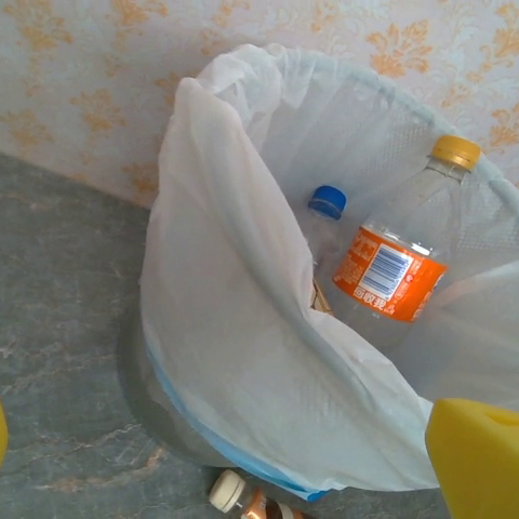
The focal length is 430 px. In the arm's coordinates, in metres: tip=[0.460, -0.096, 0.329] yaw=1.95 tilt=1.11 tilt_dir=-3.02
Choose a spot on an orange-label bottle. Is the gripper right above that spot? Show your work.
Orange-label bottle: pixel (388, 276)
Spot straight below the gripper: (36, 510)
Gap right in the picture ≈ 0.181 m
Gap up in the picture ≈ 0.136 m
Picture right, in the arm's axes = (cos(yaw), sin(yaw)) = (cos(1.95), sin(1.95)) = (-0.370, 0.929)
Picture up, in the arm's axes = (-sin(yaw), cos(yaw)) = (-0.929, -0.370)
Move = gap right · picture right + gap up · picture up = 0.181 · (-0.370, 0.929) + 0.136 · (-0.929, -0.370) = (-0.193, 0.118) m
Goal = tip + move = (0.460, -0.096) + (-0.193, 0.118) = (0.267, 0.022) m
Length of the move = √((-0.193)² + 0.118²) = 0.226 m
Lined up (within 0.02 m)? 0.226 ≥ 0.02, so no
